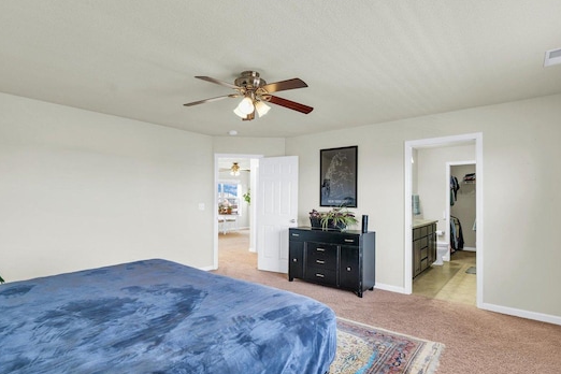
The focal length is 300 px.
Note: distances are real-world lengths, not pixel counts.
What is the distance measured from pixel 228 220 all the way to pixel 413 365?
30.9ft

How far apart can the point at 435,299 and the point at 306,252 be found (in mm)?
1824

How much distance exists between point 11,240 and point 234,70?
309 cm

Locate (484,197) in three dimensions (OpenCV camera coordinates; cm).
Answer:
(246, 13, 372)

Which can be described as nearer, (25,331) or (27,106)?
(25,331)

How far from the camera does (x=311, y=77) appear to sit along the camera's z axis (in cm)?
286

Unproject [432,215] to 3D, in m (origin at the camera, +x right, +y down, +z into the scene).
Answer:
(3.27, 0.63, 6.57)

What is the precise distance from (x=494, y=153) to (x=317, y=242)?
8.18 feet

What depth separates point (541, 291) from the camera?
11.0 ft

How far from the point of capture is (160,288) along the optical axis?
6.62 ft

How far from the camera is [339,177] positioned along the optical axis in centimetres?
491

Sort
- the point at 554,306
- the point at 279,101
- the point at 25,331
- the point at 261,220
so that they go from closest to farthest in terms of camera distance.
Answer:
the point at 25,331, the point at 279,101, the point at 554,306, the point at 261,220

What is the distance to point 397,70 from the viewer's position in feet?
8.95

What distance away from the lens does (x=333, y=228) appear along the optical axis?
15.0ft

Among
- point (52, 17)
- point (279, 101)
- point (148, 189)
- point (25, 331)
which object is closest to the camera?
point (25, 331)

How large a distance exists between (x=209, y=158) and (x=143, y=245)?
188 centimetres

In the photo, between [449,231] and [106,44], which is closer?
[106,44]

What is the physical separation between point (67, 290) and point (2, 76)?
2.26 m

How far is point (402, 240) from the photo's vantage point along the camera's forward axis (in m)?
4.31

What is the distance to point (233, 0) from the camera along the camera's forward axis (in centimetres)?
177

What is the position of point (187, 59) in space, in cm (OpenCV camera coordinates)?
(-77, -104, 246)

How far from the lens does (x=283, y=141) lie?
564cm

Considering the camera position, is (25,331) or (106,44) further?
(106,44)
